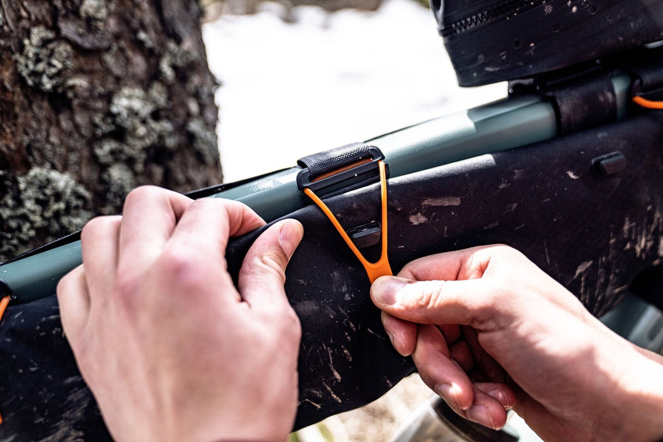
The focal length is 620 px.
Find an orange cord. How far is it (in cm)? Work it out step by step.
Pixel: (383, 259)
Edge pixels: (309, 188), (380, 275)
Size in the image = √((380 − 309)² + (275 − 188)²) = 112 px
Physical size ≈ 5.3 cm
Distance from the camera = focal length × physical size ÷ size in the image = 620 × 5.3 ÷ 112 = 29.3 cm
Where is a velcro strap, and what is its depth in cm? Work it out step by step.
Pixel: (334, 158)
Edge pixels: (301, 166), (368, 149)
Size in the image = √((368 − 301)² + (166 − 149)²) = 69 px
Physical size ≈ 3.3 cm
Distance from the camera = focal length × physical size ÷ size in the image = 620 × 3.3 ÷ 69 = 29.7 cm
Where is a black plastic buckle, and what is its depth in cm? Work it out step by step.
Pixel: (343, 175)
Edge pixels: (298, 188), (384, 158)
Size in the image = √((384 − 298)² + (188 − 158)²) = 91 px
Physical size ≈ 4.3 cm
Distance from the camera = focal length × physical size ÷ size in the image = 620 × 4.3 ÷ 91 = 29.3 cm
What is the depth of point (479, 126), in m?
0.323
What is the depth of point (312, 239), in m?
0.285
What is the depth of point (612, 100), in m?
0.332
